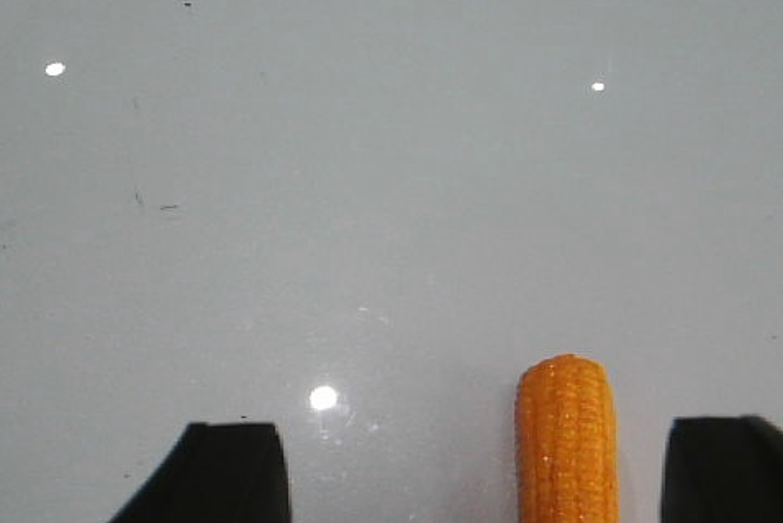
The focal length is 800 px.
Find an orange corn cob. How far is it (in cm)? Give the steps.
Position in the image: (565, 412)
Endpoints: (520, 517), (617, 514)
Size in the image = √((617 - 520)² + (517 - 514)²) = 97 px
True size ≈ 3.8 cm
Distance from the camera = focal length · true size / size in the image = 800 · 3.8 / 97 = 31.3 cm
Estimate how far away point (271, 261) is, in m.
0.456
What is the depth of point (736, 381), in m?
0.403
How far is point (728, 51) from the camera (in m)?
0.578
